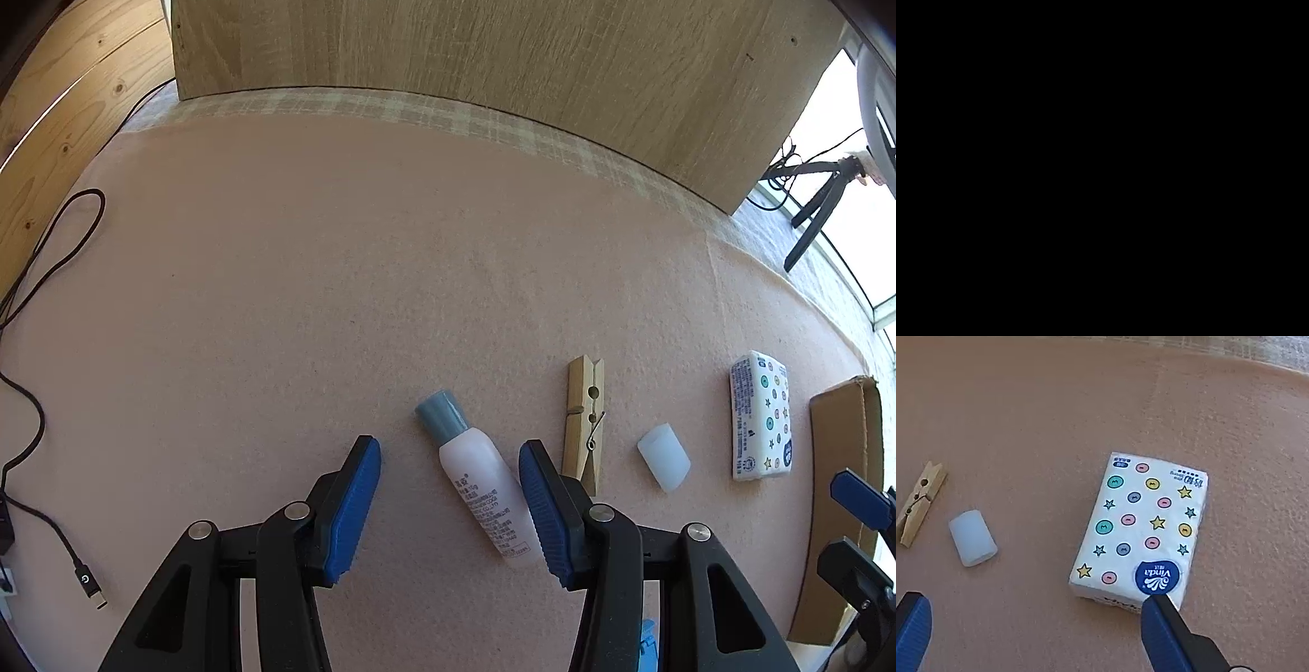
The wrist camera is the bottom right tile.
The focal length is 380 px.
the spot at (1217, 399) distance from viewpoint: 25 cm
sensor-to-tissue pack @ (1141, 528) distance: 18 cm
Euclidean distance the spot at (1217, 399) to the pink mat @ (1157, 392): 4 cm
